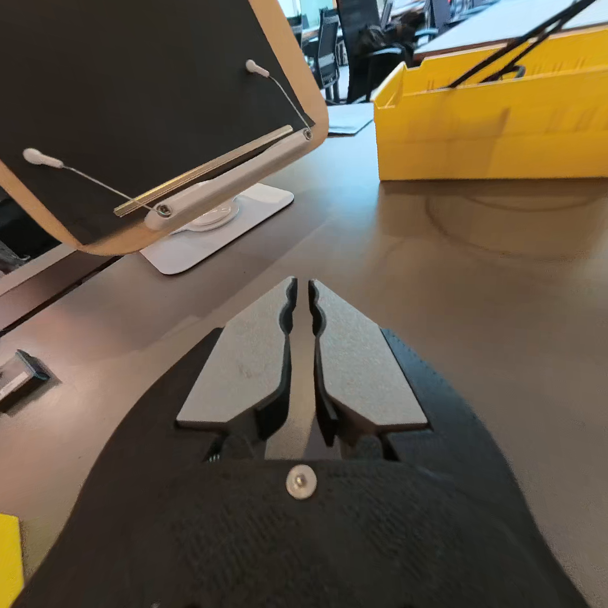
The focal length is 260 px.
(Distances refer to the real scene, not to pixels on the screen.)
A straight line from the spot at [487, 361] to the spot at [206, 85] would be 352 mm long.
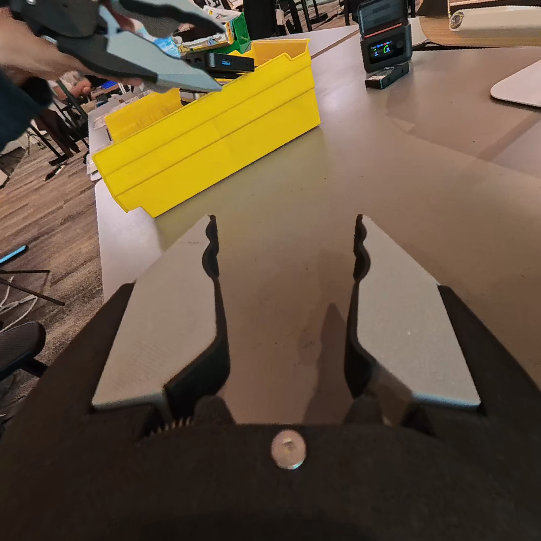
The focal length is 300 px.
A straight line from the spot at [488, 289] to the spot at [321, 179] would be 194 mm long.
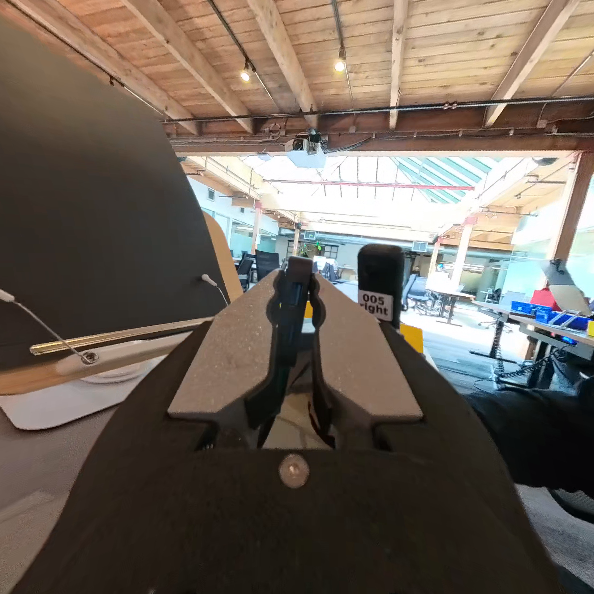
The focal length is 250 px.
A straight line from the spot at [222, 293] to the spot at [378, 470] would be 380 mm long.
